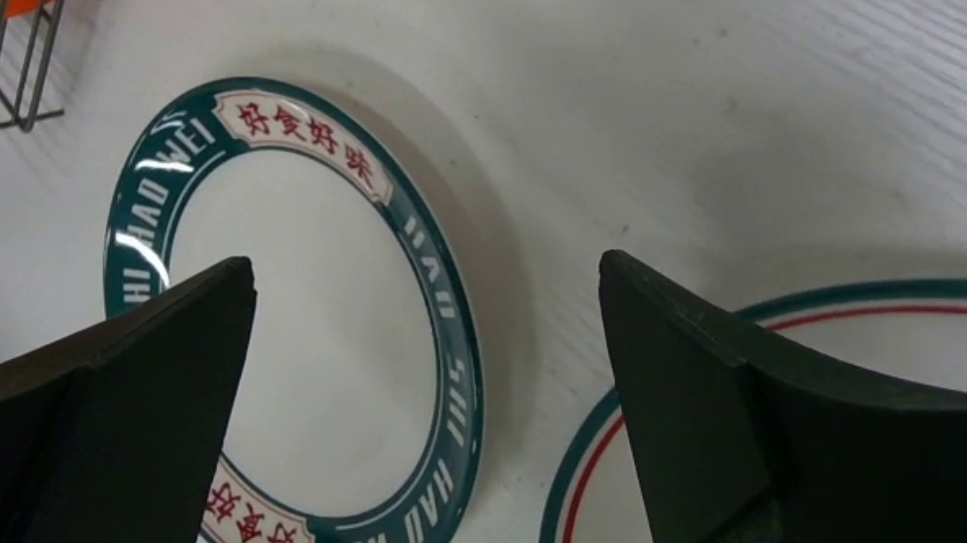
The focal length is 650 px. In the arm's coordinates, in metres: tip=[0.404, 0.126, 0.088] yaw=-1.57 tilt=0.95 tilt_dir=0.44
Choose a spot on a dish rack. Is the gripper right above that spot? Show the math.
Dish rack: pixel (8, 66)
Where the gripper would land: (530, 238)
Gap right in the picture ≈ -0.315 m
Gap up in the picture ≈ 0.080 m
Picture right, in the arm's axes = (cos(yaw), sin(yaw)) = (cos(-1.57), sin(-1.57)) = (0.001, -1.000)
Picture up, in the arm's axes = (-sin(yaw), cos(yaw)) = (1.000, 0.001)
Move = gap right × picture right + gap up × picture up = -0.315 × (0.001, -1.000) + 0.080 × (1.000, 0.001) = (0.080, 0.315) m
Goal = tip + move = (0.404, 0.126) + (0.080, 0.315) = (0.484, 0.441) m
Distance to move = √(0.080² + 0.315²) = 0.325 m
Lined up (within 0.02 m)? 0.325 ≥ 0.02, so no
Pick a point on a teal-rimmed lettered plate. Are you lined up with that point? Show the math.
Teal-rimmed lettered plate: pixel (349, 465)
Where the gripper would land: (530, 238)
Gap right in the picture ≈ -0.077 m
Gap up in the picture ≈ -0.092 m
Picture right, in the arm's axes = (cos(yaw), sin(yaw)) = (cos(-1.57), sin(-1.57)) = (0.001, -1.000)
Picture up, in the arm's axes = (-sin(yaw), cos(yaw)) = (1.000, 0.001)
Move = gap right × picture right + gap up × picture up = -0.077 × (0.001, -1.000) + (-0.092) × (1.000, 0.001) = (-0.092, 0.077) m
Goal = tip + move = (0.404, 0.126) + (-0.092, 0.077) = (0.312, 0.203) m
Distance to move = √((-0.092)² + 0.077²) = 0.120 m
Lined up (within 0.02 m)? 0.120 ≥ 0.02, so no
